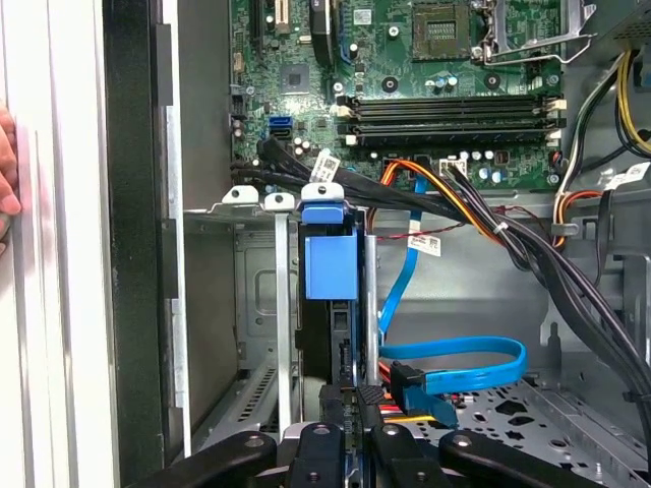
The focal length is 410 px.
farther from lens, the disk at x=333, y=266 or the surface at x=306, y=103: surface at x=306, y=103
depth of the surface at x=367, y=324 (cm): 18
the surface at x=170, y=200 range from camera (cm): 16
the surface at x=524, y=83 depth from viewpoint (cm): 30
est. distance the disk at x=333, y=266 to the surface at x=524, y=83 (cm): 23
